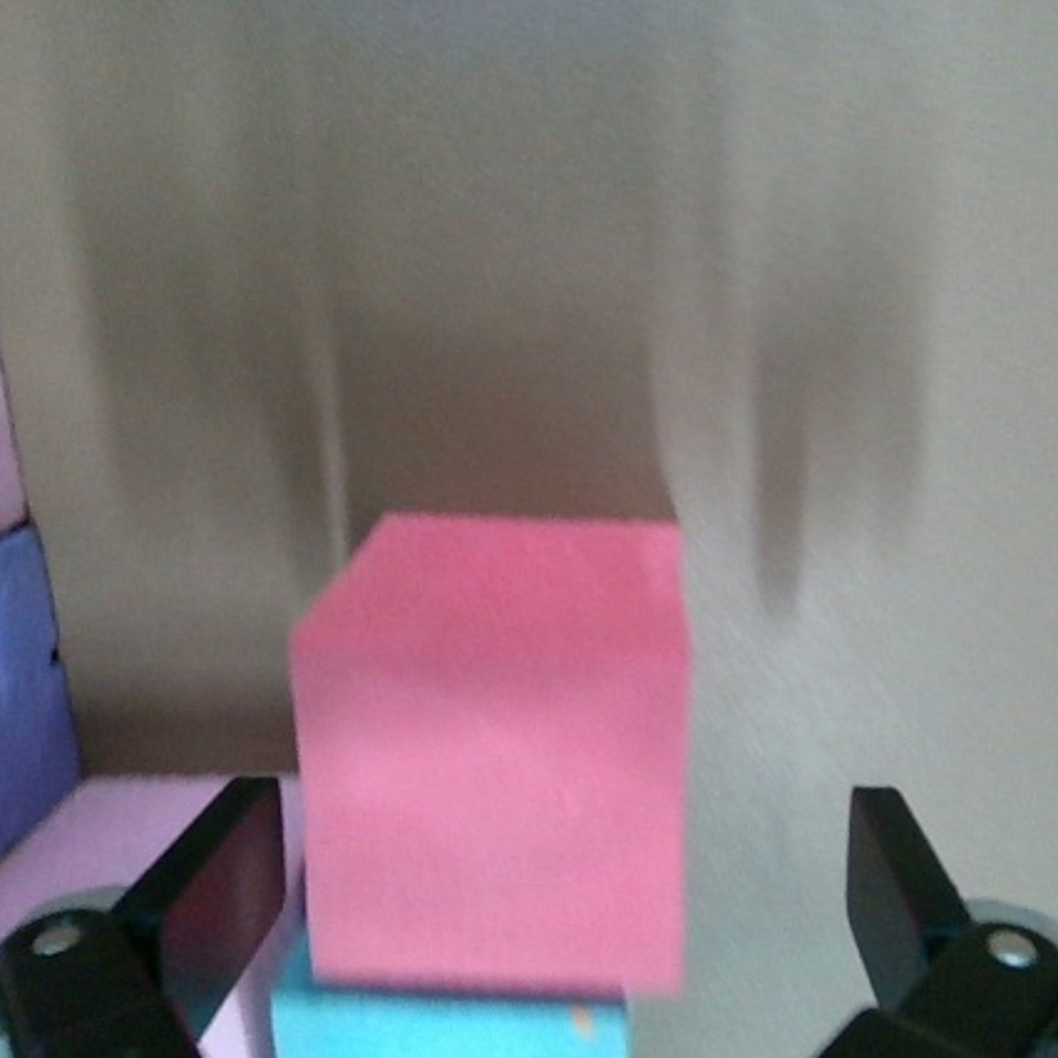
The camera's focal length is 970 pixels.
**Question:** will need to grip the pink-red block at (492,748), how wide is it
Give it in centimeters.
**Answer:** 5.3cm.

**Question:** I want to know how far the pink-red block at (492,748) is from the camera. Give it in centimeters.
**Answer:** 13.2cm.

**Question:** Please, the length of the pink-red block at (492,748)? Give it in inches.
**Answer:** 3.2in.

